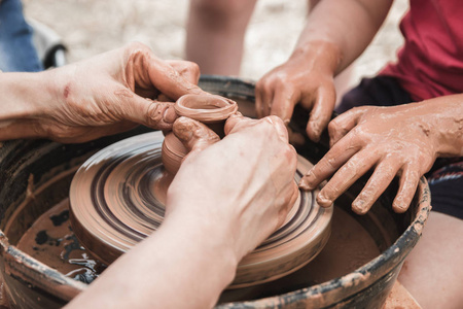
Could a parallel gripper set to 9 cm close around the clay pot seen at <197, 112>?

Yep

In this picture, how far from the camera is the clay pot seen at <197, 112>, in cm? No need to be exact. Tell me briefly.

That's 71 cm.

